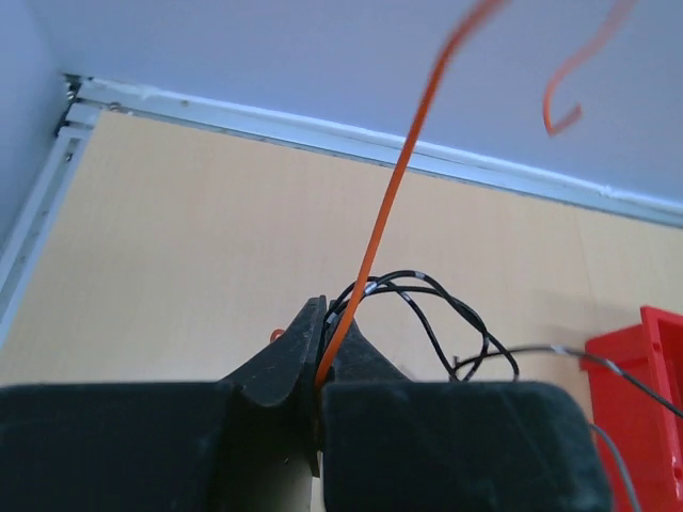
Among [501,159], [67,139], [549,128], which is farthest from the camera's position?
[501,159]

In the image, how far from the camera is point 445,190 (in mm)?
436

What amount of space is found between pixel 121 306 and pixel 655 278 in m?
0.532

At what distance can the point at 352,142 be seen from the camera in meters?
0.445

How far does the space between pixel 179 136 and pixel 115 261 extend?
0.441ft

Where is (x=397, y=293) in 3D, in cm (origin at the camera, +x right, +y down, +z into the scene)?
(4.7, 2.8, 37.2)

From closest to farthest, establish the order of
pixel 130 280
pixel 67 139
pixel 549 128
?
1. pixel 130 280
2. pixel 67 139
3. pixel 549 128

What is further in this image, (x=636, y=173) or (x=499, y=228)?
(x=636, y=173)

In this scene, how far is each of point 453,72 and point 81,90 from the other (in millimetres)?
355

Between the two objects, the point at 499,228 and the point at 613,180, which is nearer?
the point at 499,228

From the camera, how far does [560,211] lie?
18.22 inches

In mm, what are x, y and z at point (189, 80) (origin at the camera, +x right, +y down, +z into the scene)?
(-151, -177, 404)

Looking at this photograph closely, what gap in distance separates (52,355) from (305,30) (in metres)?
0.319

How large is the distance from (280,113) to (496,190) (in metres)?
0.246

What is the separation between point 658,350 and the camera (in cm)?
32.0

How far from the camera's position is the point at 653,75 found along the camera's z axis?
1.196 feet

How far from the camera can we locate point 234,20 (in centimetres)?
34.6

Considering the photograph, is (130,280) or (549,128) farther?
(549,128)

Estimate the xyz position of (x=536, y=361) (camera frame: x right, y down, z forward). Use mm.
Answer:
(175, 90, 378)

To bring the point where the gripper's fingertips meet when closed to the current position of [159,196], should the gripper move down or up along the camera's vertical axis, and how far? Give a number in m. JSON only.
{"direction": "up", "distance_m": 0.072}

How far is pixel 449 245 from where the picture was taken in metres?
0.408

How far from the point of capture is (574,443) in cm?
3.1

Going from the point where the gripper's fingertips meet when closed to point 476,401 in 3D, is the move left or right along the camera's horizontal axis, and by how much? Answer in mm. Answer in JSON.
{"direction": "right", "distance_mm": 16}

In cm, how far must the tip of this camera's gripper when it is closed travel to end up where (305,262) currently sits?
21.8

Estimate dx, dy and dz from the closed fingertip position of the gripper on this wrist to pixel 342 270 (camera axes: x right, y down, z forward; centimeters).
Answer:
(0.4, -0.9, 22.0)

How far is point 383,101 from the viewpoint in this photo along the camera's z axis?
16.28 inches

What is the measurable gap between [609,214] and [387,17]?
34.2 centimetres
